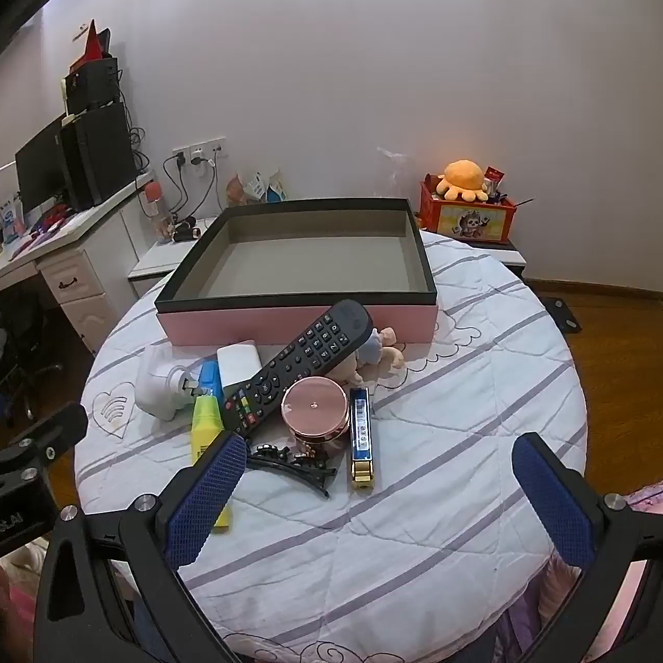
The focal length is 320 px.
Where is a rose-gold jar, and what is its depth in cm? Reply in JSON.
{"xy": [315, 405], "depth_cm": 20.6}
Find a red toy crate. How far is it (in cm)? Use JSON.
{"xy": [461, 220], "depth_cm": 105.5}
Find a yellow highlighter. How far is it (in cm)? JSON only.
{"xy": [206, 428], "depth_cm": 21.1}
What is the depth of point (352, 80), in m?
0.846
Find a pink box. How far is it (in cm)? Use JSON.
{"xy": [269, 267], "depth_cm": 40.0}
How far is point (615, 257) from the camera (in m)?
1.426
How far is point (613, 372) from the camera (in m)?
1.217
